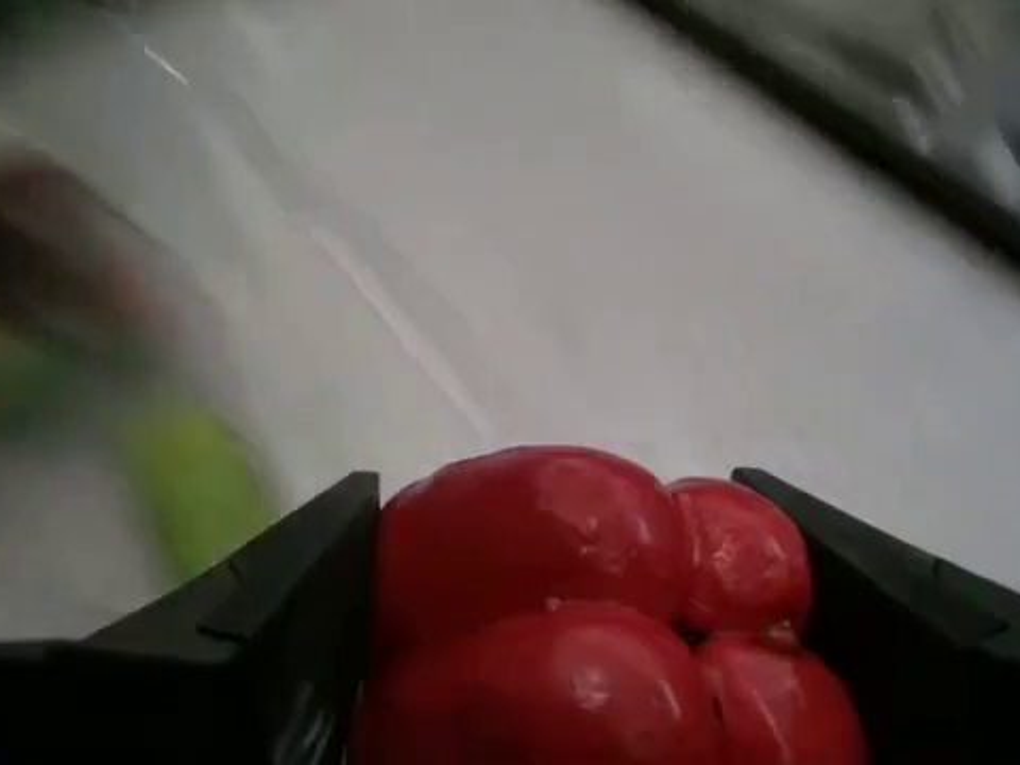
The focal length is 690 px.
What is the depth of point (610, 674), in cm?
6.5
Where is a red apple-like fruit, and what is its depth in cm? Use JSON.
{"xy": [538, 528], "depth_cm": 7.6}
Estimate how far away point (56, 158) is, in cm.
40.6
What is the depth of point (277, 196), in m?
0.378
